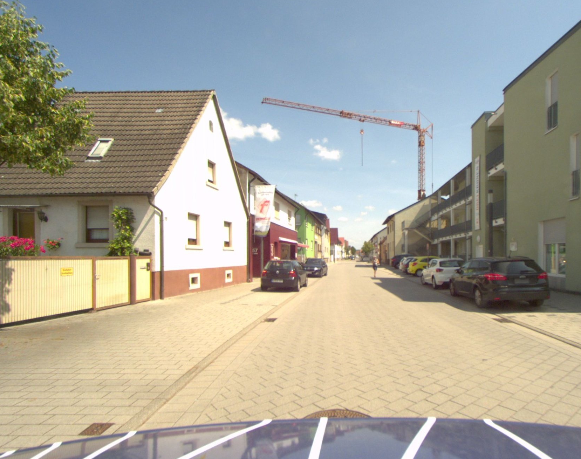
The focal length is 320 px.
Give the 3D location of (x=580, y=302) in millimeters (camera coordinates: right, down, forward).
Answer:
(9478, 2368, 9231)

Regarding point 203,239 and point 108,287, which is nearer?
point 108,287

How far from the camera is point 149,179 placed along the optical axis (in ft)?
38.1

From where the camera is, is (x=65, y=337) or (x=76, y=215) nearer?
(x=65, y=337)

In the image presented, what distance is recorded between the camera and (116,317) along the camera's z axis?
29.2ft

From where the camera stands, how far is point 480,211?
19161mm

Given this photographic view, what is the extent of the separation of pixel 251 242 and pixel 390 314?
11.5 m

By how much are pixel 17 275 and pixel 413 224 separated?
137 feet

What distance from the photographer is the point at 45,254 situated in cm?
1151

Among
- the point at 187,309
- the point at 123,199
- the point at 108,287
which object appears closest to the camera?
the point at 108,287

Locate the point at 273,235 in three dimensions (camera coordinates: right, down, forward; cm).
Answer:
(-110, 54, 2345)

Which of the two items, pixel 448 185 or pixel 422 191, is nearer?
pixel 448 185

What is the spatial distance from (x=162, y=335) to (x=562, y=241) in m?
14.2

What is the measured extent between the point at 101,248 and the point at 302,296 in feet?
24.3

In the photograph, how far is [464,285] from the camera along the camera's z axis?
10015 mm

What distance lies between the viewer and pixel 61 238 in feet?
37.8

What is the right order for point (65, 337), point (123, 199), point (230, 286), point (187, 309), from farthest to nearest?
point (230, 286) → point (123, 199) → point (187, 309) → point (65, 337)

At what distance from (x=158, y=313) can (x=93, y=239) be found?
164 inches

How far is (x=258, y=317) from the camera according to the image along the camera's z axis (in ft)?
28.7

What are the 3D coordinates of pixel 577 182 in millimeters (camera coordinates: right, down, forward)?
(10322, -1688, 10547)

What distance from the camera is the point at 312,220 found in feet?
152

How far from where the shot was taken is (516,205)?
14.7 m

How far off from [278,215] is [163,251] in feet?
49.9
